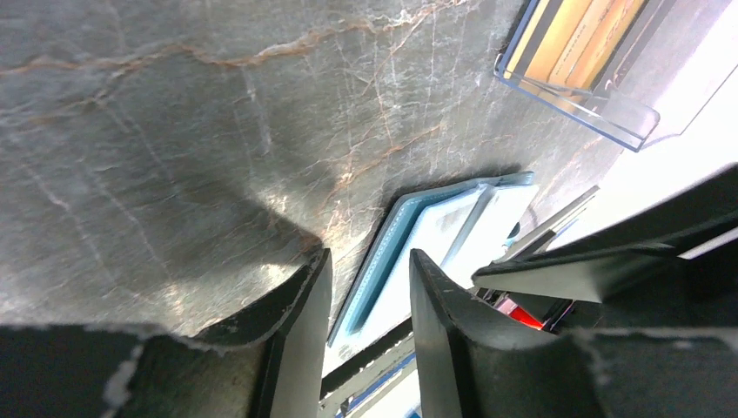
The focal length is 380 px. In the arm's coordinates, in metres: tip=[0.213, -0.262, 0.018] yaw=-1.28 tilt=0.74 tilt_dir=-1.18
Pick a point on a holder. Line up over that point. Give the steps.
Holder: pixel (435, 244)
Spot straight below the gripper: (348, 237)
Error right in the image ≈ 0.056 m
Error up in the image ≈ -0.047 m
Image right, in the arm's axes = (cos(yaw), sin(yaw)) = (cos(-1.28), sin(-1.28)) = (0.287, -0.958)
Image up, in the arm's axes = (-sin(yaw), cos(yaw)) = (0.958, 0.287)
Move = error right × image right + error up × image up = 0.056 × (0.287, -0.958) + (-0.047) × (0.958, 0.287) = (-0.029, -0.067) m
New position = tip + move = (0.213, -0.262) + (-0.029, -0.067) = (0.184, -0.329) m
Length of the move = √((-0.029)² + (-0.067)²) = 0.073 m
Lined up before moving (within 0.02 m)? 0.073 ≥ 0.02, so no
